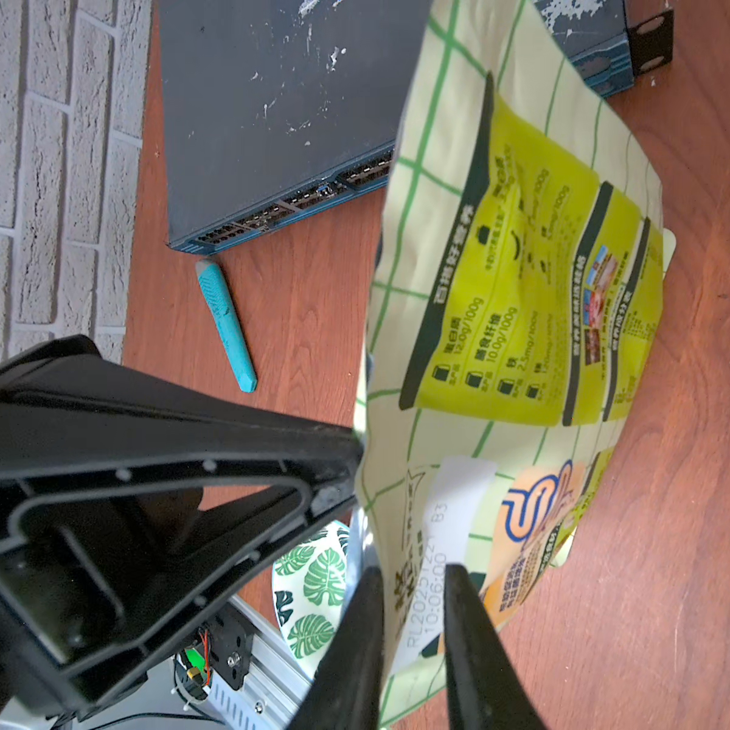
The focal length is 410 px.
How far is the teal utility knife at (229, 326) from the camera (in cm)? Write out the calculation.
Actual size ≈ 15.4 cm
Edge pixels: (203, 259), (254, 390)
Apparent size = √((254 - 203)² + (390 - 259)²) = 141 px
Distance from the camera = focal length × actual size / apparent size = 410 × 15.4 / 141 = 44.8 cm
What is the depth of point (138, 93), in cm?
61.3
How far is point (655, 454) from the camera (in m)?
0.24
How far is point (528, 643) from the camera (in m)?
0.28
